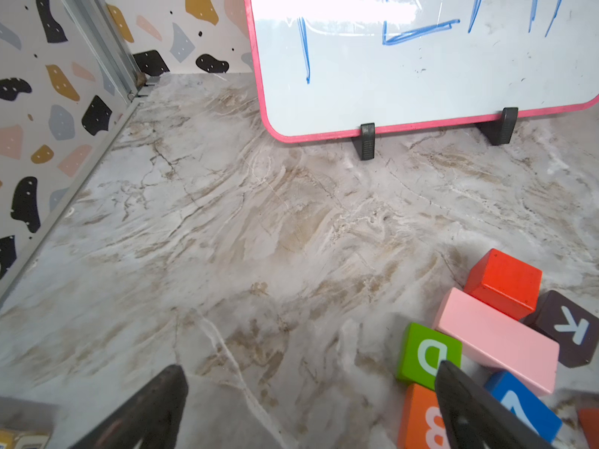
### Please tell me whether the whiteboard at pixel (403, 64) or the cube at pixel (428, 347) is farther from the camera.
whiteboard

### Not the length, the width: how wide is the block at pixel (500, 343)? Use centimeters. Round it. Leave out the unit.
3

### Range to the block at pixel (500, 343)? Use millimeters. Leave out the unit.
141

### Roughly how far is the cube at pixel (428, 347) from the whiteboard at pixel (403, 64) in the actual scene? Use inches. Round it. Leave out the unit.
9

